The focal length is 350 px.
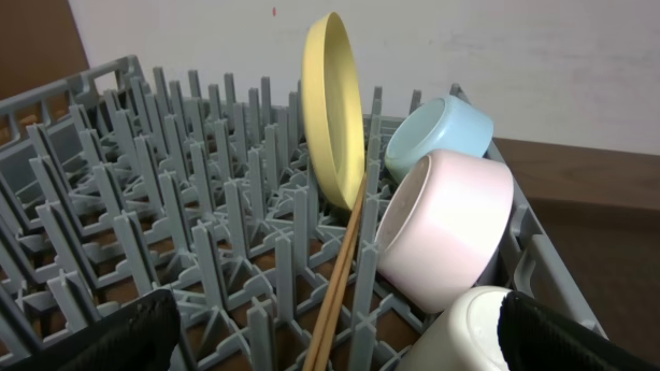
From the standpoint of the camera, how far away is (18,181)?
14.01 inches

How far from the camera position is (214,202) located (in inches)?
14.28

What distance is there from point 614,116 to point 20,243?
76.5 cm

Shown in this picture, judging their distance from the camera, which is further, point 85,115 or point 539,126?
point 539,126

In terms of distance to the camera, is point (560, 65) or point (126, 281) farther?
point (560, 65)

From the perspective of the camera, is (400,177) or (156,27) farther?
(156,27)

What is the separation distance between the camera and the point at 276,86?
1.959 ft

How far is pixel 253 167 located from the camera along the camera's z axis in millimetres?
336

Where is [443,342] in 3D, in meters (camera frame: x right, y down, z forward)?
(0.051, 0.071, 0.155)

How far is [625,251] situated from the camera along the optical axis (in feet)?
1.154

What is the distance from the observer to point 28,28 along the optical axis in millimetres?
517

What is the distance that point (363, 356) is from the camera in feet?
0.597

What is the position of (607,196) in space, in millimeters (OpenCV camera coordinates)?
(361, 14, 445)

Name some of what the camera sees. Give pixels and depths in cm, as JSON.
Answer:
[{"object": "chopsticks", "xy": [338, 284], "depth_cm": 27.3}]

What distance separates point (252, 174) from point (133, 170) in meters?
0.171

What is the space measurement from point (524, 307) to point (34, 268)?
0.366 m

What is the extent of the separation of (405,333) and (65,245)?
0.829 ft

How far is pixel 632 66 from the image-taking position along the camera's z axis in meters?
0.498
